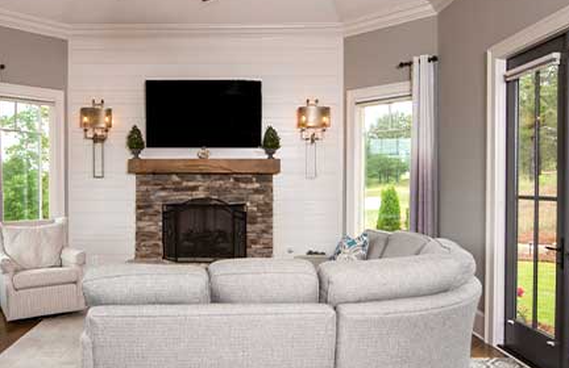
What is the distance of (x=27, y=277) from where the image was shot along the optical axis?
4.70m

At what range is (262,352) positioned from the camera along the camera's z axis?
2.56 meters

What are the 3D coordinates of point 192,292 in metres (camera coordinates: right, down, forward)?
(-0.47, 0.55, 2.62)

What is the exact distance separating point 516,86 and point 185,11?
158 inches

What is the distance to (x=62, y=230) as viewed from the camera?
5.40 m

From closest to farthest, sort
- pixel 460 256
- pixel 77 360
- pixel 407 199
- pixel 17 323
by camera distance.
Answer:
pixel 460 256
pixel 77 360
pixel 17 323
pixel 407 199

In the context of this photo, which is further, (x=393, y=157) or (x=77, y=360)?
(x=393, y=157)

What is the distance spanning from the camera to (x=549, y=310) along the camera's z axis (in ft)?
12.0

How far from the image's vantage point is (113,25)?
623 cm

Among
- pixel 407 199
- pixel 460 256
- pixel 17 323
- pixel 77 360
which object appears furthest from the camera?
pixel 407 199

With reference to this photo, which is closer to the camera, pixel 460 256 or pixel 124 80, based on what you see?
pixel 460 256

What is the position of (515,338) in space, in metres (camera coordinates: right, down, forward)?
(1.82, 1.21, 4.09)

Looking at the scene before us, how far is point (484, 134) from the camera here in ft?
14.3

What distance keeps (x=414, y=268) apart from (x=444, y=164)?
2.60 metres

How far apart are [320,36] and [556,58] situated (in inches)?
132

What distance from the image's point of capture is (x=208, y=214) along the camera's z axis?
6519mm

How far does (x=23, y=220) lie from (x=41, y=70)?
72.7 inches

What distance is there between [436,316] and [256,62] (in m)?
4.45

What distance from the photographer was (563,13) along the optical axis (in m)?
3.19

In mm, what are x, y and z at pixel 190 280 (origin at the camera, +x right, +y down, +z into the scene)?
(-491, 495, 2634)

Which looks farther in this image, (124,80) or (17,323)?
(124,80)

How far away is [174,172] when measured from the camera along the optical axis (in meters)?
6.38

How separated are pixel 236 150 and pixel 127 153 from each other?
1424 millimetres
